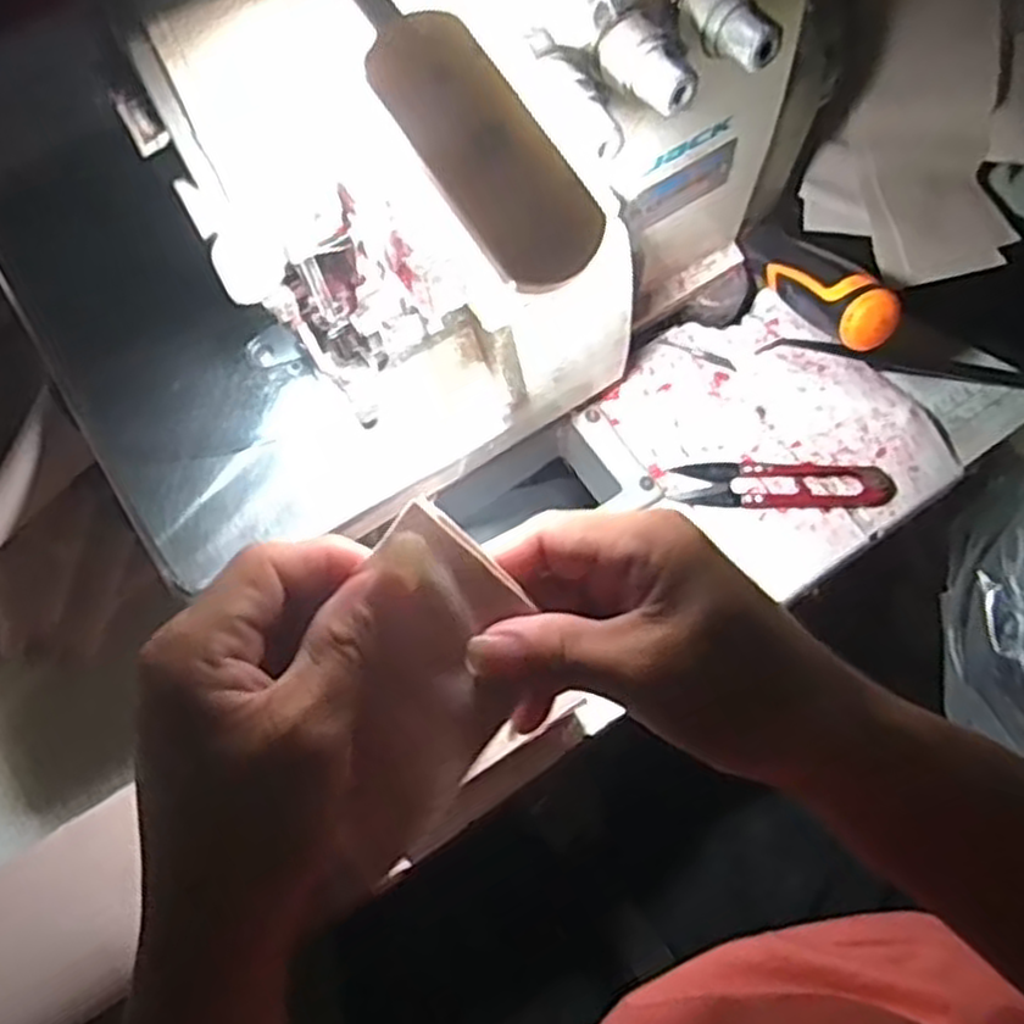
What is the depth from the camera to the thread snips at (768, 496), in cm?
44.3
